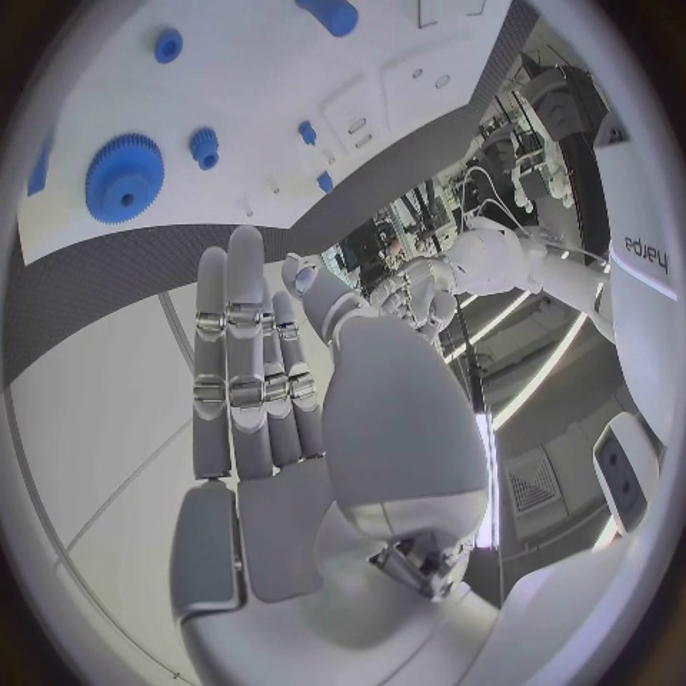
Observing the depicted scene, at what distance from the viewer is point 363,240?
1.907 meters

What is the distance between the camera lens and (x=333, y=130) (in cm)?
17.1

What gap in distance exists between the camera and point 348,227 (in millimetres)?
631

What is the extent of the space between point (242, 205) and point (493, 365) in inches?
162.19

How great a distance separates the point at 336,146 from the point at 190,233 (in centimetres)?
20.7

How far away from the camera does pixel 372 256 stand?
1.921m

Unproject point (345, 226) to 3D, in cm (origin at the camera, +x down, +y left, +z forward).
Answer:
(-31.0, -2.8, 60.2)

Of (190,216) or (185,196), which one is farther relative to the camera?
(190,216)

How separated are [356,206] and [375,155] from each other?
0.212 meters

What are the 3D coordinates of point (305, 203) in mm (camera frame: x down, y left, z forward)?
(-201, 57, 313)

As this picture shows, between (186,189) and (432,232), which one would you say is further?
(432,232)

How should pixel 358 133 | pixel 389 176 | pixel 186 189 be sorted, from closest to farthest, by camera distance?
pixel 186 189 → pixel 358 133 → pixel 389 176

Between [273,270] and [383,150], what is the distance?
3.263ft

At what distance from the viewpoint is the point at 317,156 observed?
207 millimetres

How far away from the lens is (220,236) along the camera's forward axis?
0.244m

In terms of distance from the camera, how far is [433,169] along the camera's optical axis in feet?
1.500

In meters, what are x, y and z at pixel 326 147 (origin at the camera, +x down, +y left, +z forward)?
(-0.196, 0.013, 0.197)

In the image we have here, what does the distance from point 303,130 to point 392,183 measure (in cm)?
38.6

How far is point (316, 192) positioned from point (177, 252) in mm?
232

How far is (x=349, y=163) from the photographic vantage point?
0.260 m

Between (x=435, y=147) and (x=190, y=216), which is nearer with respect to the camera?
(x=190, y=216)

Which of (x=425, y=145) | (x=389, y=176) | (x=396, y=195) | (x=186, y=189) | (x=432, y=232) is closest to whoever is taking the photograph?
(x=186, y=189)

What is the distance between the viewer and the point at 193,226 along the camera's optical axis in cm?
18.3
